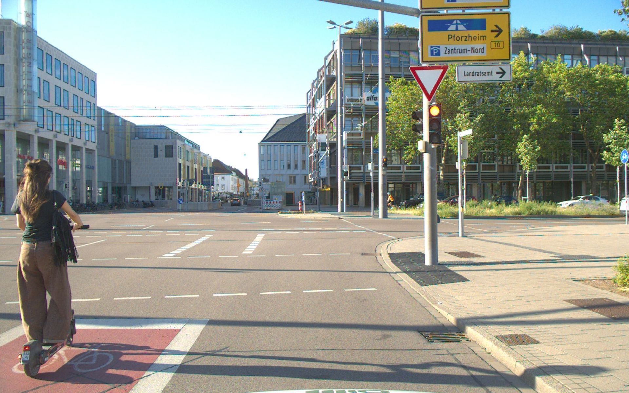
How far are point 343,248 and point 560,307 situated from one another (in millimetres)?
8166

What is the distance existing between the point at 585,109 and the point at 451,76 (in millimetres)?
67391

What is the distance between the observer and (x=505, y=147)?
193ft

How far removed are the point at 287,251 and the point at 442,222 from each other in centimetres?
1428

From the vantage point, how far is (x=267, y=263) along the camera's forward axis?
37.9 ft

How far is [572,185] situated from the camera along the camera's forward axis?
72.2 m

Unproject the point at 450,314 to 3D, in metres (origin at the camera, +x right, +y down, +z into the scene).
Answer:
(1.65, 1.46, 6.69)

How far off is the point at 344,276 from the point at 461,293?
96.3 inches

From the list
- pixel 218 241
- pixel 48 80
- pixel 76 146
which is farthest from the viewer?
pixel 76 146

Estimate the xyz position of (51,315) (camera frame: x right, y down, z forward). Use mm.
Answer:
(-2365, 1023, 4660)

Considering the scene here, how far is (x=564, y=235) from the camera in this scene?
17.5 m

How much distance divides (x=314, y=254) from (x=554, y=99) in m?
52.4

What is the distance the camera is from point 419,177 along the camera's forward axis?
2671 inches

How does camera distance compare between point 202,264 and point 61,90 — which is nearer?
point 202,264

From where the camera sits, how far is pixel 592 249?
13280 mm

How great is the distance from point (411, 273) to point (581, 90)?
6094cm

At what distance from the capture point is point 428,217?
2971 centimetres

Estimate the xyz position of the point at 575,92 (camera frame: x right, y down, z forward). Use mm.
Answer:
(27002, -10186, 55909)

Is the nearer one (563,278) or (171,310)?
(171,310)

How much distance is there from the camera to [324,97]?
6705cm

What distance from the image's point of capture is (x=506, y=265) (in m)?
10.7

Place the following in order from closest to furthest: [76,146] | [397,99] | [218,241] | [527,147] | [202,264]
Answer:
[202,264]
[218,241]
[527,147]
[397,99]
[76,146]

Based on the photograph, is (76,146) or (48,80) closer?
(48,80)
